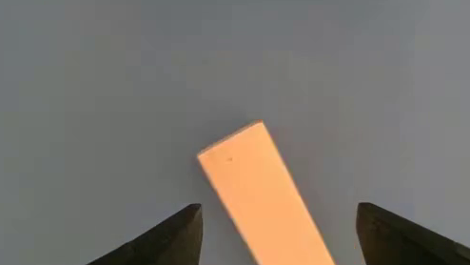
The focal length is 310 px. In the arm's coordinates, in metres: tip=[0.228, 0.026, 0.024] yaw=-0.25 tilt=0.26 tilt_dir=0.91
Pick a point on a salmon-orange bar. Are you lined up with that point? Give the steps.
Salmon-orange bar: pixel (242, 162)
Going straight down, the gripper lands at: (266, 199)
Error right in the picture: about -0.010 m
Error up in the picture: about 0.016 m
Picture right, in the arm's axes = (cos(yaw), sin(yaw)) = (cos(-0.25), sin(-0.25)) = (0.969, -0.247)
Picture up, in the arm's axes = (-sin(yaw), cos(yaw)) = (0.247, 0.969)
Move = error right * picture right + error up * picture up = -0.010 * (0.969, -0.247) + 0.016 * (0.247, 0.969) = (-0.006, 0.018) m
New position = tip + move = (0.228, 0.026) + (-0.006, 0.018) = (0.222, 0.044) m
Length of the move = sqrt((-0.006)^2 + 0.018^2) = 0.019 m
Lined up (within 0.02 m)? 0.019 < 0.02, so yes
